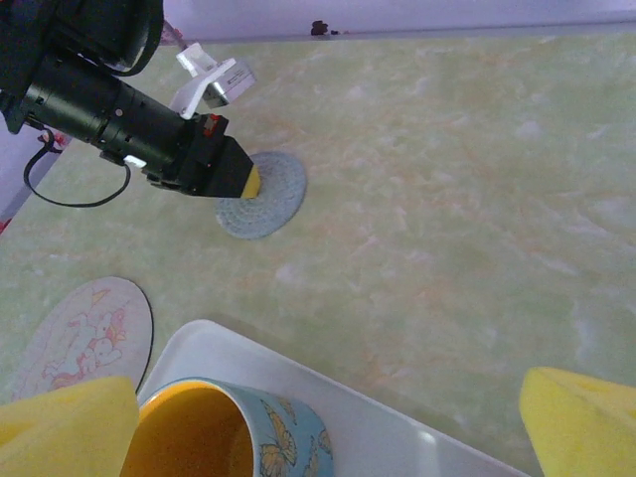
**Question:** If a plan requires the butterfly cup to be left of the gripper in the camera view, is that requirement met?
Options: no | yes
**Answer:** yes

**Question:** Which side of the photo is the butterfly cup not on, left or right?
Options: right | left
**Answer:** right

